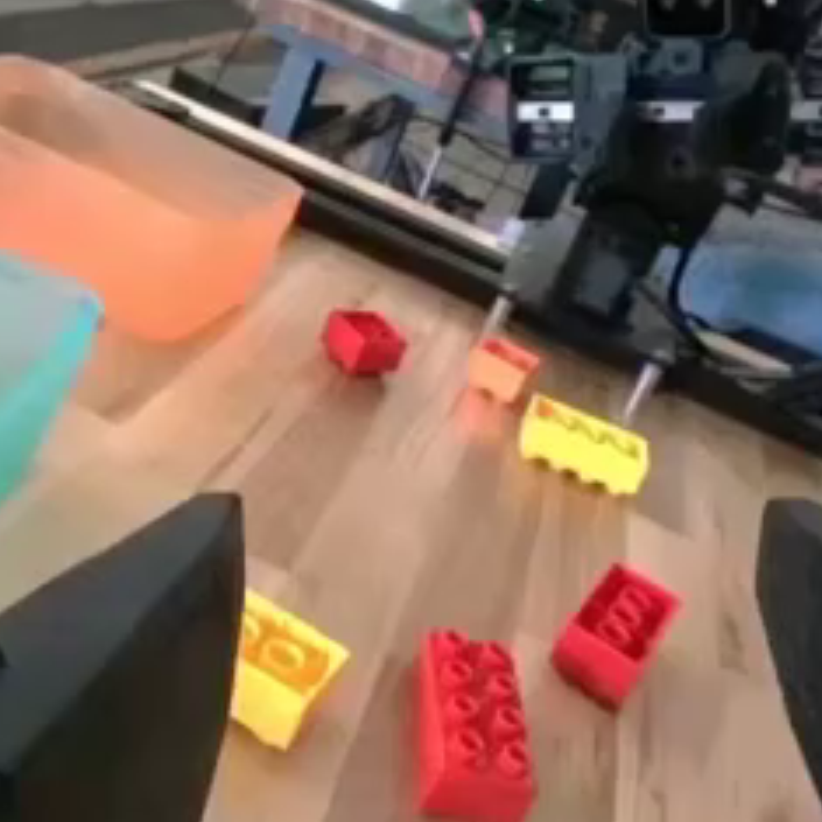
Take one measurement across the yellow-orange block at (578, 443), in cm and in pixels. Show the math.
True size ≈ 6.8 cm
Edges: (522, 421), (645, 471)
Apparent size = √((645 - 522)² + (471 - 421)²) = 133 px
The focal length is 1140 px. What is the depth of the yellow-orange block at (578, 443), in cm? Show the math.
Distance = focal length · true size / apparent size = 1140 · 6.8 / 133 = 58.3 cm
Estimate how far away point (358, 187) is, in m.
0.848
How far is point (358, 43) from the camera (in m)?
1.778
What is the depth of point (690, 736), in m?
0.421
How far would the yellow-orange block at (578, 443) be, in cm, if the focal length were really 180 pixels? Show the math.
Distance = focal length · true size / apparent size = 180 · 6.8 / 133 = 9.2 cm
